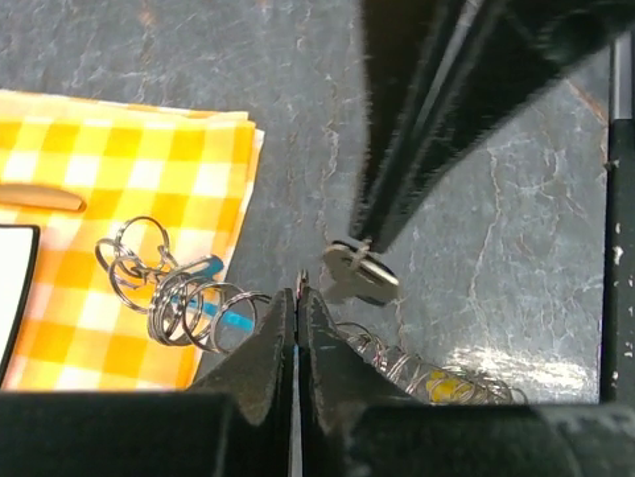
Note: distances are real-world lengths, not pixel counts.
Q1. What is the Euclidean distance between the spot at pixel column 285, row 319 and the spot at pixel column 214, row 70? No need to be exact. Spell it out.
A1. three hundred thirty millimetres

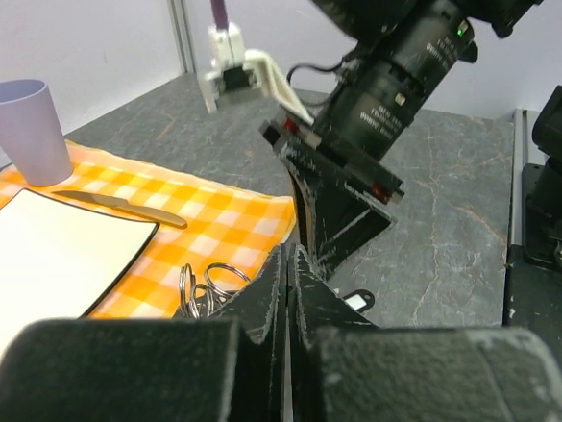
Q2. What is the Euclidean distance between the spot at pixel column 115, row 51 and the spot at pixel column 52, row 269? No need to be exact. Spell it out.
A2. five hundred twenty-two millimetres

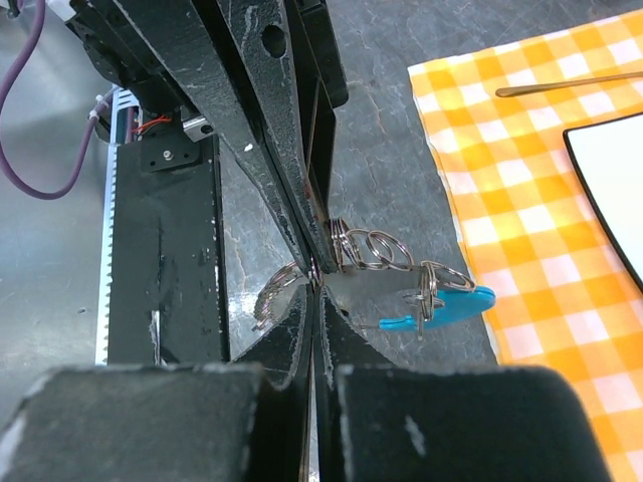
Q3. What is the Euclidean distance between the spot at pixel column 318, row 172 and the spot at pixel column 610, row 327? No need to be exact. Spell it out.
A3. two hundred eighty-nine millimetres

